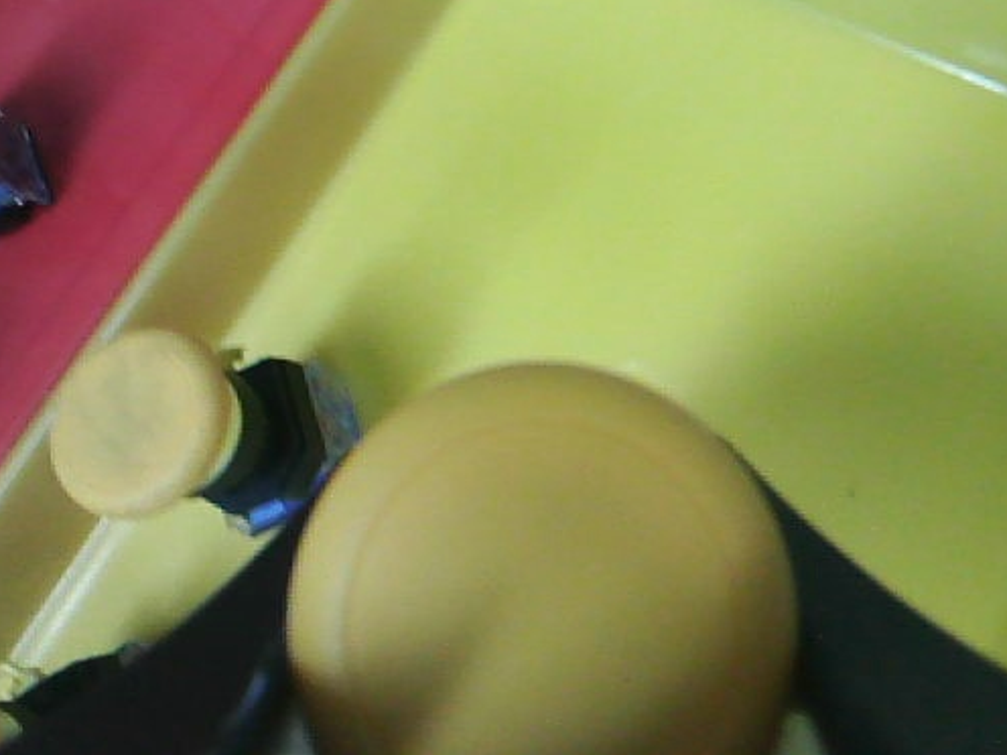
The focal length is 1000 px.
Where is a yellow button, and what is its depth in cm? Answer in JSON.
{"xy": [541, 569], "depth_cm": 7.6}
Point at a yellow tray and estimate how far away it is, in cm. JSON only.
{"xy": [662, 102], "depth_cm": 27.6}
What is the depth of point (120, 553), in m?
0.278
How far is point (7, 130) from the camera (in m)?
0.310
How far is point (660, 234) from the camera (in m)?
0.265
